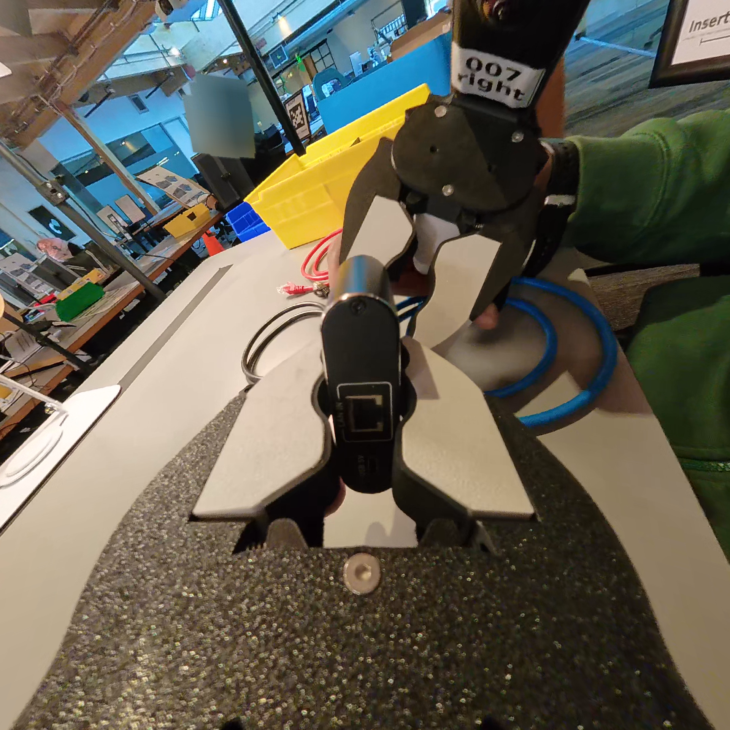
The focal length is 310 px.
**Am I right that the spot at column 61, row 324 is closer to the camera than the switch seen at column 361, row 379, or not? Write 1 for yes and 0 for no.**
0

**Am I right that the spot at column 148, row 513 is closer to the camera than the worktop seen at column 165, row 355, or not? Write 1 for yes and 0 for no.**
1

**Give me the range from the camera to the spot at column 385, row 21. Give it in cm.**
477.3 cm.

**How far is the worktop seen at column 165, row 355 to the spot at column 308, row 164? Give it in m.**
0.467 m.

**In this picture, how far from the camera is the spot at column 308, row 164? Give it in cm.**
62.7 cm.

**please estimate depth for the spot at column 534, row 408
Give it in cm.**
17.4 cm.

